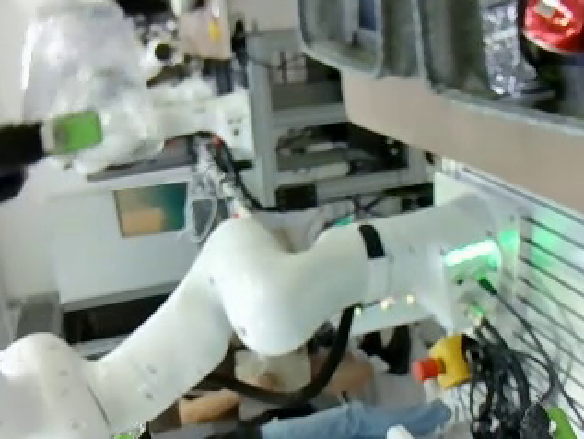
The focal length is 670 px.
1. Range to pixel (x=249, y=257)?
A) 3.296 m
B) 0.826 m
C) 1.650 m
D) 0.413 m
B
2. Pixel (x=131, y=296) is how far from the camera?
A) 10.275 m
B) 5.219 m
B
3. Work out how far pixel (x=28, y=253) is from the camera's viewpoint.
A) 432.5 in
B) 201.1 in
B
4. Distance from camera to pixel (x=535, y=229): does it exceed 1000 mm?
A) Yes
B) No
B
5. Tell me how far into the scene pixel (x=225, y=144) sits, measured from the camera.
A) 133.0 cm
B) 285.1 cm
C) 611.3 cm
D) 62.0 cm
B
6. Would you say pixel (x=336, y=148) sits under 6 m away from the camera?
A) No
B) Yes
B
